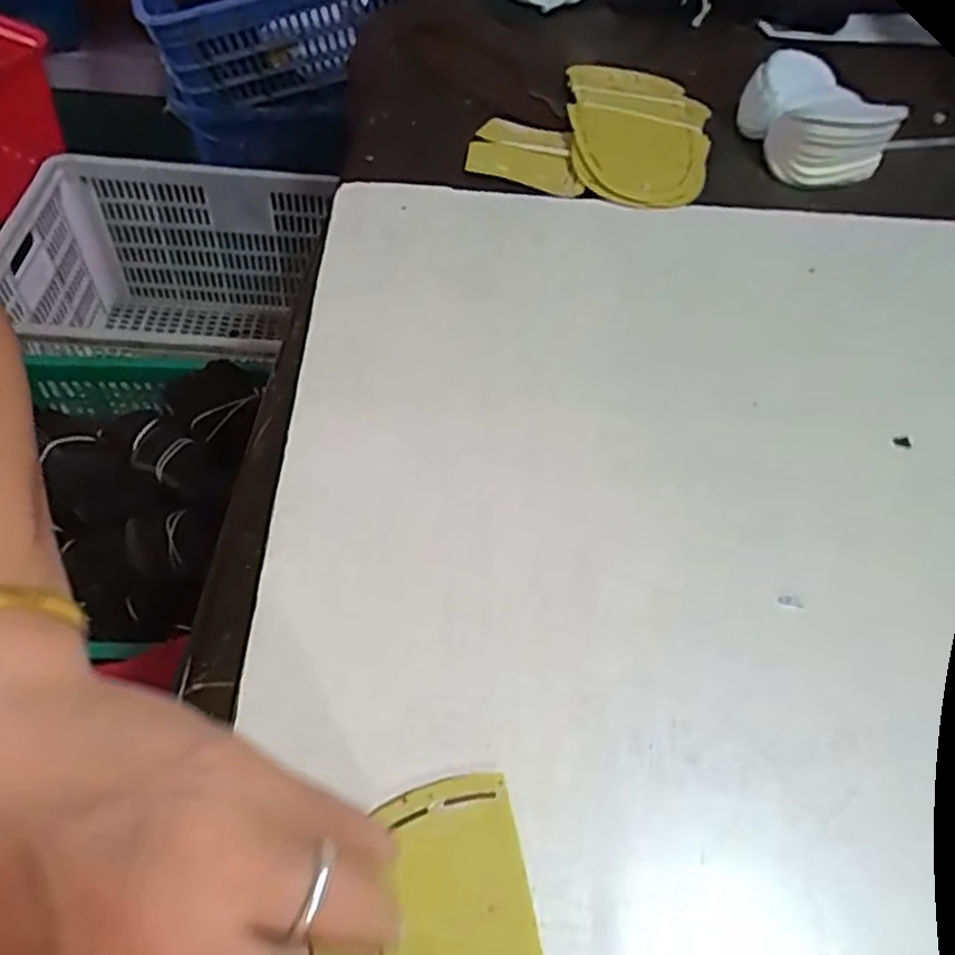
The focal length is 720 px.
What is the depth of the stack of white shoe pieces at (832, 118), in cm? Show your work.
Edges: (744, 88), (880, 164)
Physical size ≈ 11.4 cm
Apparent size = √((880 - 744)² + (164 - 88)²) = 156 px
Depth = focal length · physical size / apparent size = 720 · 11.4 / 156 = 52.6 cm
